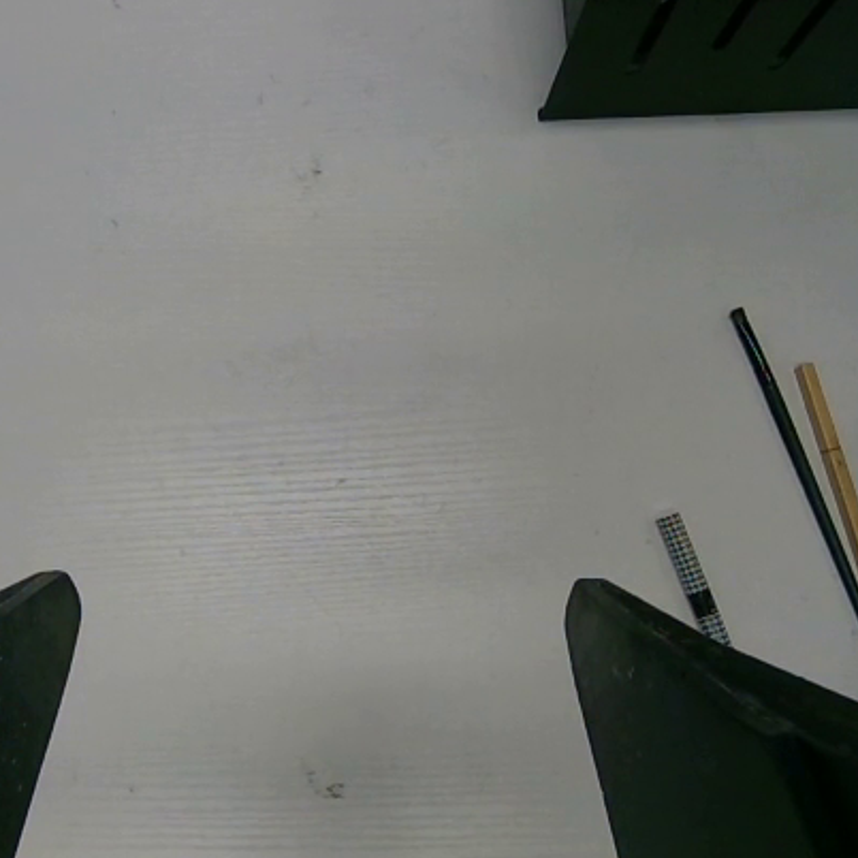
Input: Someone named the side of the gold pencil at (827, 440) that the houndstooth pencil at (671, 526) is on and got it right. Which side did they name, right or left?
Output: left
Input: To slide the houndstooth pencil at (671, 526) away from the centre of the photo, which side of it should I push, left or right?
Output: left
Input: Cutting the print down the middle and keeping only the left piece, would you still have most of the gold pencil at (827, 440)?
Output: no
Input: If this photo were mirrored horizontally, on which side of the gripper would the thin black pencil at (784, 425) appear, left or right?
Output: left
